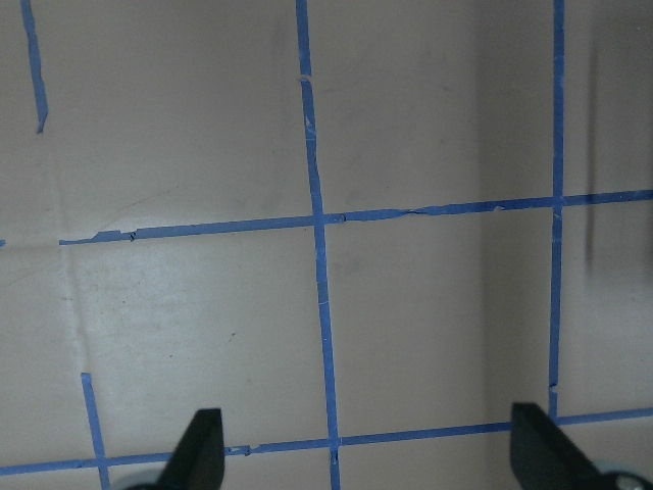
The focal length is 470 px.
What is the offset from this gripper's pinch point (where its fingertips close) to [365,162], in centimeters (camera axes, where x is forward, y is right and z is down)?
(29.3, 2.4, -13.6)

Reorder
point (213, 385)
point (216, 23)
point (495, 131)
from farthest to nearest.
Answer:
point (213, 385)
point (495, 131)
point (216, 23)

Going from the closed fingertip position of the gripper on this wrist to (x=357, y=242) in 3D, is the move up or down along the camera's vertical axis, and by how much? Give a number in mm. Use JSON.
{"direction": "up", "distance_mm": 60}

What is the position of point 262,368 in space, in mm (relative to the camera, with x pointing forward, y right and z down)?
(487, -68, 126)

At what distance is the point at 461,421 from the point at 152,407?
12.79 inches

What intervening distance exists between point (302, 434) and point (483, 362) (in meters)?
0.204

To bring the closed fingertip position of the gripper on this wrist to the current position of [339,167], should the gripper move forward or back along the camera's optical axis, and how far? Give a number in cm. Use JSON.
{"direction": "forward", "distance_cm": 29.3}

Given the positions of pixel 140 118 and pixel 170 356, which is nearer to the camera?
pixel 140 118

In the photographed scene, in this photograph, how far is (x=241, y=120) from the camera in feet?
1.449

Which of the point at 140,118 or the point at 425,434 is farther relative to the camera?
the point at 425,434

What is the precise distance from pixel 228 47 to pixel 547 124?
0.308m

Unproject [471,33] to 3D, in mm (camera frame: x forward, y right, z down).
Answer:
(436, 132, -195)

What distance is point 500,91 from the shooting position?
447 mm

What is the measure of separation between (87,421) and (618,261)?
569 millimetres

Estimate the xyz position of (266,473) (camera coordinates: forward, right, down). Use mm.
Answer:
(508, -66, 244)

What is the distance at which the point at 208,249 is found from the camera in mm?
462

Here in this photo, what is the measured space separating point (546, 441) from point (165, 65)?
1.400 feet

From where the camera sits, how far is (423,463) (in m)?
0.514

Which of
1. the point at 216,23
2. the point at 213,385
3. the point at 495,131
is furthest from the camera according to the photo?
the point at 213,385

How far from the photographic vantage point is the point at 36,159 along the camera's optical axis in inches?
17.33

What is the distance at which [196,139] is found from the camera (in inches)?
17.44

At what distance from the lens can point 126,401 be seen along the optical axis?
48.7 centimetres

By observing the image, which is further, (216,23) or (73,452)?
(73,452)

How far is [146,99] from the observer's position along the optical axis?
0.435 metres

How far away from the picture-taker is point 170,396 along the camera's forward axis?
488 millimetres

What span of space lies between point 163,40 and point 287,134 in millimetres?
137

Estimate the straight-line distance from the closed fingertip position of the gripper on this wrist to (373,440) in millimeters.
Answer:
380
